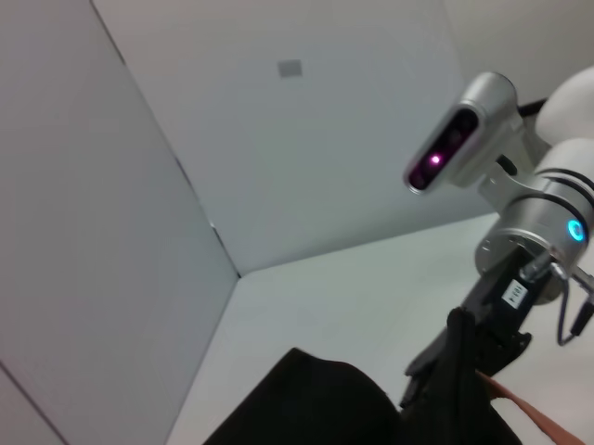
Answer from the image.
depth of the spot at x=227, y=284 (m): 0.86
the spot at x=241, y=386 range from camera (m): 0.65
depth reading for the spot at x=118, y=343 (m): 0.60
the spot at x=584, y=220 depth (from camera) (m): 0.34
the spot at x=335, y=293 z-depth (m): 0.73
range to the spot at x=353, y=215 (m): 0.81
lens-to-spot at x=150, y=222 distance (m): 0.71
